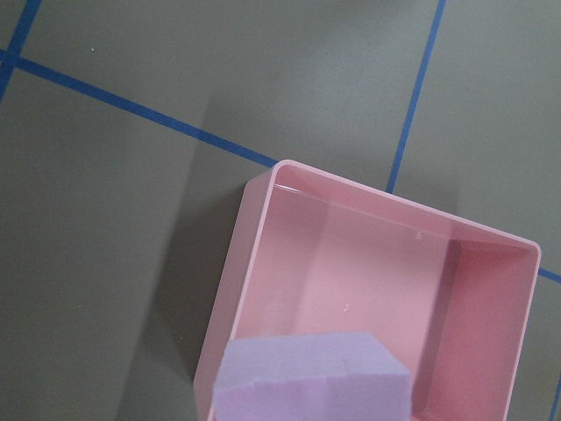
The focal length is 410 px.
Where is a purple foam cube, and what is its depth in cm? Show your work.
Position in the image: (326, 376)
Edges: (217, 376), (409, 376)
Size in pixels = 409 − 217 = 192 px
Actual size ≈ 6.2 cm
Depth = focal length × actual size / size in pixels = 410 × 6.2 / 192 = 13.2 cm
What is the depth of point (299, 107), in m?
0.444
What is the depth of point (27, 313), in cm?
35.8
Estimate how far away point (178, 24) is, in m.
0.395
